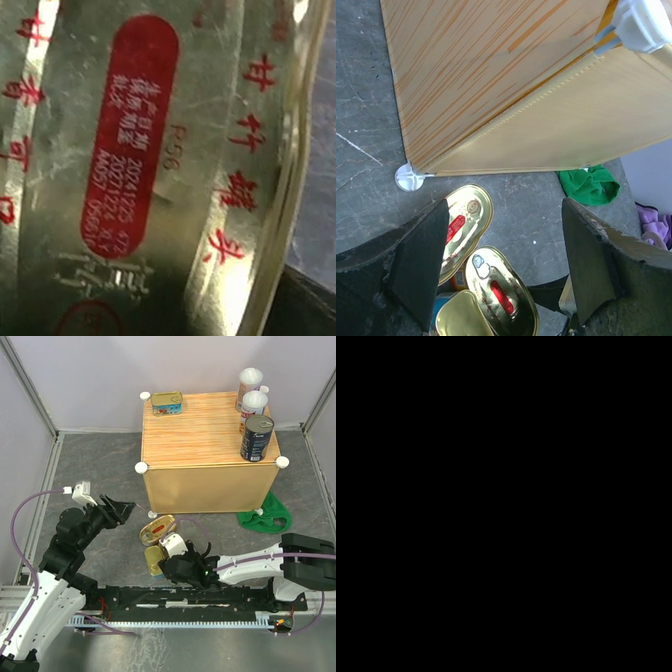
At what distance from the camera does point (237, 286) appear?
A. 1.0 inches B. 4.7 inches C. 2.2 inches
B

Camera distance of the red label at (134, 165)?
A. 1.7 inches B. 7.6 inches C. 4.6 inches D. 2.8 inches
C

6 inches — is point (81, 210) closer than that to the camera?
A. No B. Yes
B

distance from camera to point (66, 208)?
A. 2.7 inches B. 7.6 inches C. 4.5 inches
C

